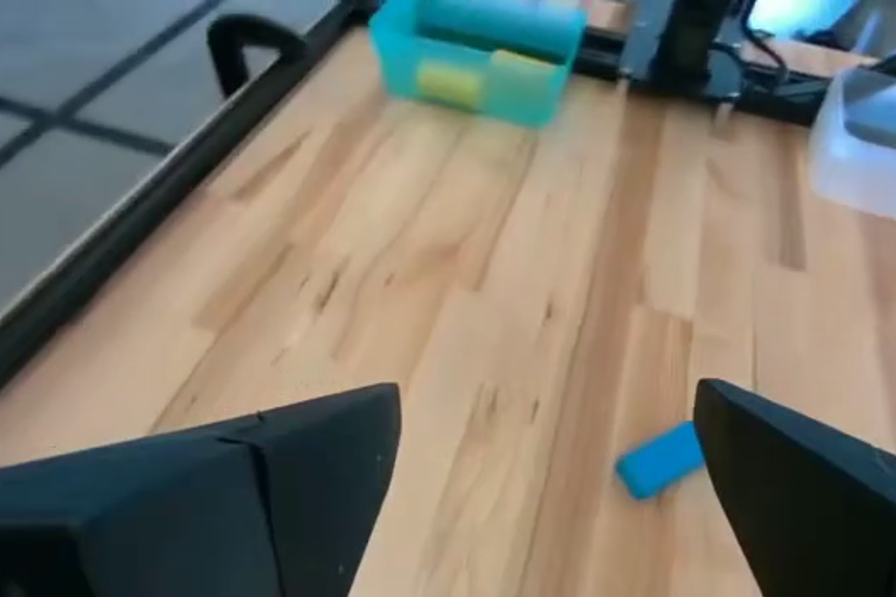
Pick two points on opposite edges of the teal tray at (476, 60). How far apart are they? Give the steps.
Real span ≈ 20.1 cm
Edge pixels: (380, 63), (572, 63)
Span in the image = 572 - 380 = 192 px
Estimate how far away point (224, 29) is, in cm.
52.0
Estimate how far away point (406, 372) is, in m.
0.357
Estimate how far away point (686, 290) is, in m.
0.418
